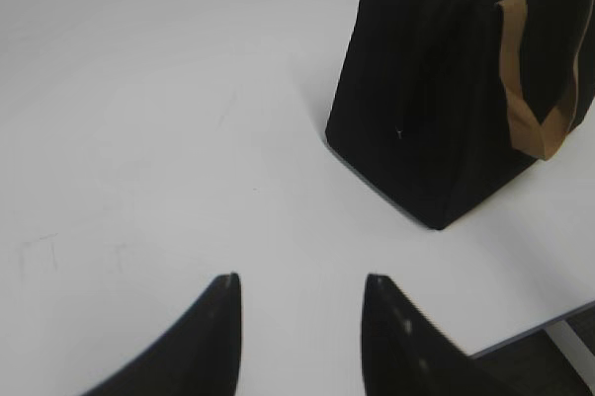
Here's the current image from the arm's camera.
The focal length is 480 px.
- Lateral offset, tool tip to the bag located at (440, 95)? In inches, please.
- 4.1 inches to the right
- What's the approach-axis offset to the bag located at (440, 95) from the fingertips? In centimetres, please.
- About 26.5 centimetres
